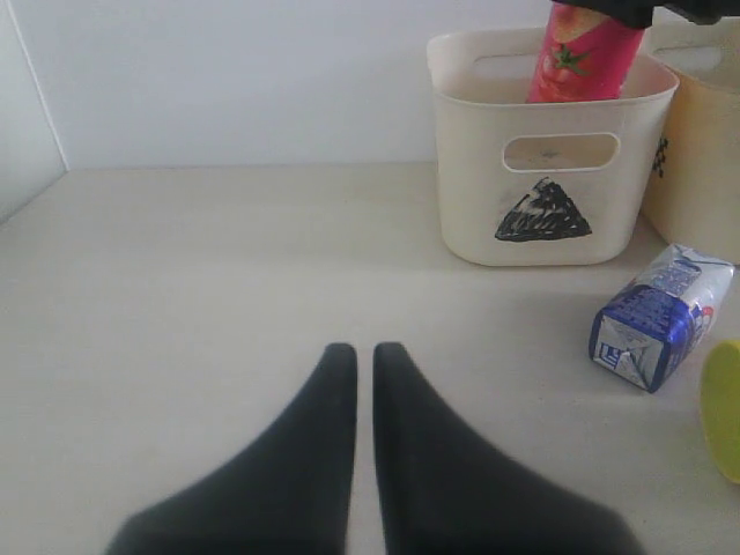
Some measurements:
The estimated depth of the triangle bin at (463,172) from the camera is 438 mm.
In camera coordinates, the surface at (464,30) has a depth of 605 mm.
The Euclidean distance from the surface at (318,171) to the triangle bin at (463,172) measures 283 mm.
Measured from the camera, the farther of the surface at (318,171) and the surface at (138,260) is the surface at (318,171).
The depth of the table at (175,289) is 486 mm.
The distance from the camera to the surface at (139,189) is 667 mm.
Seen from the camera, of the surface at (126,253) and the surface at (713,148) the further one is the surface at (126,253).
